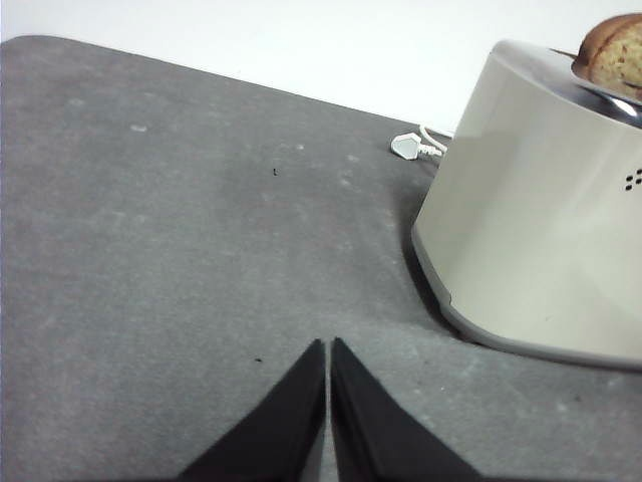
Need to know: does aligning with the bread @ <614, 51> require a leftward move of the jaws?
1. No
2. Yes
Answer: 1
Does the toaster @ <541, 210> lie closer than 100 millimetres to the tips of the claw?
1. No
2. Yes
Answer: 1
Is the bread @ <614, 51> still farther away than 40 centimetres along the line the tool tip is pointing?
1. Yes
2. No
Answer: 2
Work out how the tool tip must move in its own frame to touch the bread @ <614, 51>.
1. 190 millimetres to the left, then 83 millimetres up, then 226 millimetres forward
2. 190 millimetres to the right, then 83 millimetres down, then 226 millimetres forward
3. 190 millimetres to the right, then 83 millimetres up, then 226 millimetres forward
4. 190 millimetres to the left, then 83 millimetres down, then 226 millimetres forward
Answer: 3
